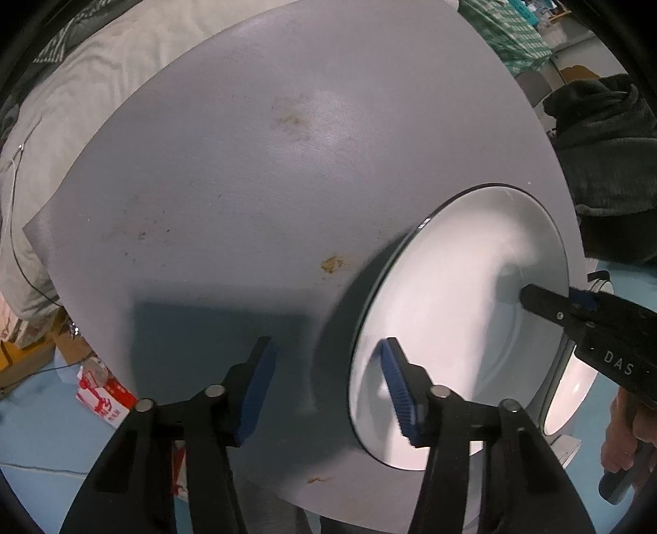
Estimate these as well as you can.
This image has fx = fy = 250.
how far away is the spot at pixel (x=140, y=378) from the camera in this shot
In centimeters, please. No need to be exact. 11 centimeters
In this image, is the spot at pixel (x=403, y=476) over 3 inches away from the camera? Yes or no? Yes
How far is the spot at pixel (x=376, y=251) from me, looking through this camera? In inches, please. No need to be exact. 5 inches
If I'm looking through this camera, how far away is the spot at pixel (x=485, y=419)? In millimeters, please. 64 millimeters
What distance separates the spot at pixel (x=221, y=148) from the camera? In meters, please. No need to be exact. 0.11 meters
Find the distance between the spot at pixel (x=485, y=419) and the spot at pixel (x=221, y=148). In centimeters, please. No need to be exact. 16 centimeters
